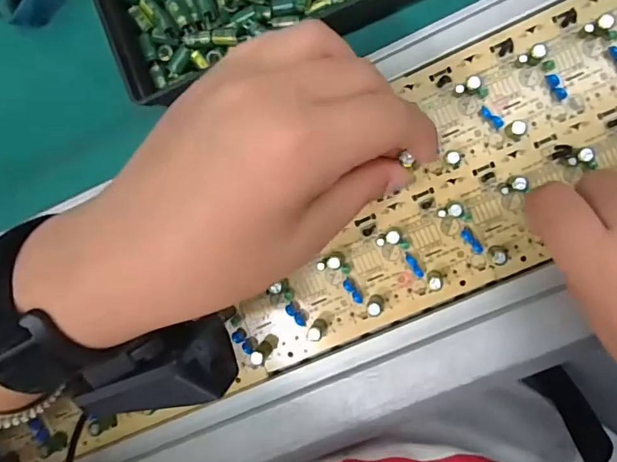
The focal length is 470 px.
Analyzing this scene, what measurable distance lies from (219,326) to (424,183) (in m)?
0.12

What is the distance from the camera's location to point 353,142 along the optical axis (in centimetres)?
15.0

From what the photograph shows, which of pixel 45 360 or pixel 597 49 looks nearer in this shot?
pixel 45 360

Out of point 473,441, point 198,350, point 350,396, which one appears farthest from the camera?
point 473,441

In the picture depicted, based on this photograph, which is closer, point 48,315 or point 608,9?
point 48,315

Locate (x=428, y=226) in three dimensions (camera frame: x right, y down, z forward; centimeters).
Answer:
(6.6, -0.3, 25.2)

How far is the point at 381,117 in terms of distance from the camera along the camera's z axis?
0.15 metres

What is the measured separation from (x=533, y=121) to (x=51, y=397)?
26.4 centimetres

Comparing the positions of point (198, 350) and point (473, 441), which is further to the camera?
point (473, 441)

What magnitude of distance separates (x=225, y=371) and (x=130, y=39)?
166 mm

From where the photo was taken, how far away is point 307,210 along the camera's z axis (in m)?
0.17

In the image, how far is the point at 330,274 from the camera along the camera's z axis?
269 millimetres

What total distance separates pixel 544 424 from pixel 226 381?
10.23 inches

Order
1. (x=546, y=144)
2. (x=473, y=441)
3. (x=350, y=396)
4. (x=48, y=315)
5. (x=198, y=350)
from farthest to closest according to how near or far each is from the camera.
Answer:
(x=473, y=441) → (x=350, y=396) → (x=546, y=144) → (x=198, y=350) → (x=48, y=315)

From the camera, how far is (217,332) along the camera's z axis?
21.4 centimetres

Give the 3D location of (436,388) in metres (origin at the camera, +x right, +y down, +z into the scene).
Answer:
(0.068, 0.081, 0.248)

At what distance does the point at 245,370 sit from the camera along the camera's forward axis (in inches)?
11.26

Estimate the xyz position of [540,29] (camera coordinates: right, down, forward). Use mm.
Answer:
(121, -105, 227)

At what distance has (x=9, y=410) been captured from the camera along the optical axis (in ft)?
0.70

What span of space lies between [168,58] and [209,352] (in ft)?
0.48

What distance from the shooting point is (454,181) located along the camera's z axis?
0.809ft

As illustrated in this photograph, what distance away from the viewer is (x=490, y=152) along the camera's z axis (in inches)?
9.48

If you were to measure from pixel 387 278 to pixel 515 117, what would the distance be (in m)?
0.11
